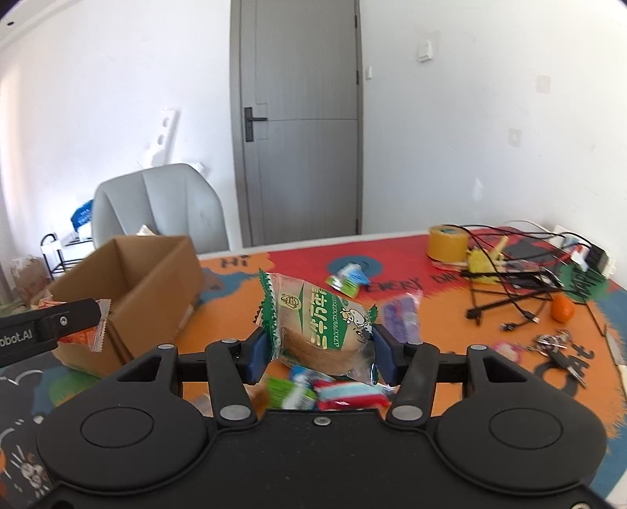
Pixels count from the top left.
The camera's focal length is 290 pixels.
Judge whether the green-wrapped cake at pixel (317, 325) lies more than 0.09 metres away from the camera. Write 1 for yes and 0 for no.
1
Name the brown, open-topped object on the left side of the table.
A cardboard box
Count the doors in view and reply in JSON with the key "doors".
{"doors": 1}
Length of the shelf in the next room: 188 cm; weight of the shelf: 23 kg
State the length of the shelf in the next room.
188 cm
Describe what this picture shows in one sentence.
A black gripper holds a packaged snack above a colourful table cluttered with wrapped items, cables and a cardboard box, with a chair and a closed door behind it.
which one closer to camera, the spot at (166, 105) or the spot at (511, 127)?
The spot at (511, 127).
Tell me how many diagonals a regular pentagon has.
A regular pentagon has five diagonals.
